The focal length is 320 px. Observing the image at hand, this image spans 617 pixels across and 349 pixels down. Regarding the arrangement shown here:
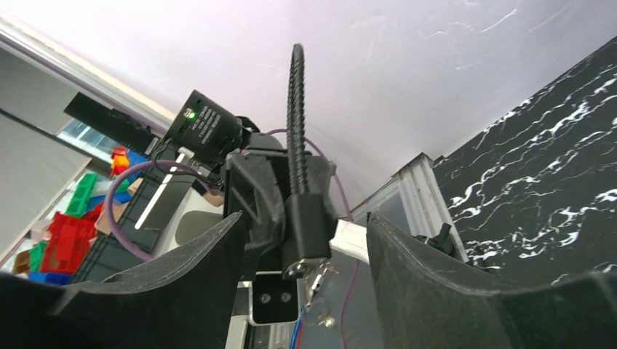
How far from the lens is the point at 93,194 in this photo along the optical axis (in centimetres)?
233.7

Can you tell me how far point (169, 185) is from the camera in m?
0.859

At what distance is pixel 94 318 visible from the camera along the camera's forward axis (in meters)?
0.047

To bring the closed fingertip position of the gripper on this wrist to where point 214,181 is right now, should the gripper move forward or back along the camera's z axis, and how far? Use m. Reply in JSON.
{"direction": "forward", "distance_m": 0.174}

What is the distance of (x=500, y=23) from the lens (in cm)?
54.4

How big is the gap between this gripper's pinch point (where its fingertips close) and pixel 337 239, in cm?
37.6

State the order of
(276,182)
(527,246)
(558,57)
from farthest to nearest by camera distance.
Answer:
1. (558,57)
2. (527,246)
3. (276,182)

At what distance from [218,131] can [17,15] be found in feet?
1.866

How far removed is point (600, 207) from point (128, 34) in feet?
2.599

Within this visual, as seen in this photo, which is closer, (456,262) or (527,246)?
(456,262)

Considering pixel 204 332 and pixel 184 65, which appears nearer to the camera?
pixel 204 332

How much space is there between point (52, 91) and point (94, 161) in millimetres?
819

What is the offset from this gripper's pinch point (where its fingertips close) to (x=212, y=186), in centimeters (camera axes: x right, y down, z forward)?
(-9.9, -1.0, 17.8)

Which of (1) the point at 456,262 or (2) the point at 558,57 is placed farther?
(2) the point at 558,57

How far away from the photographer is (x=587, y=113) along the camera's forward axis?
48.9cm

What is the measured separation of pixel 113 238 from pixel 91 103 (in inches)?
66.90

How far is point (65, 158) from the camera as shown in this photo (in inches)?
100.12

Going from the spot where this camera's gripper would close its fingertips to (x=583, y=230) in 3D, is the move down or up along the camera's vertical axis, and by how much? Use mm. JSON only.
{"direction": "down", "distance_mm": 52}

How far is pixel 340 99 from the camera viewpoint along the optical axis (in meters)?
0.651

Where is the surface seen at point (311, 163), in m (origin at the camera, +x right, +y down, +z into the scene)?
(0.002, -0.009, 0.207)

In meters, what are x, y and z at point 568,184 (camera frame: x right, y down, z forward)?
(0.382, 0.010, 0.459)

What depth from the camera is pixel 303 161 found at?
161 mm

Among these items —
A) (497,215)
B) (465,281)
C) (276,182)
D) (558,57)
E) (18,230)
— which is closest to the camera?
(465,281)

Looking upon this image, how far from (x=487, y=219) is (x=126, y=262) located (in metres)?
2.169

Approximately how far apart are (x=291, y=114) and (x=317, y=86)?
48.6 cm

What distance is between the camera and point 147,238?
2240 mm

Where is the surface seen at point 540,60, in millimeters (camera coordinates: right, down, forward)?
(428, -217, 578)
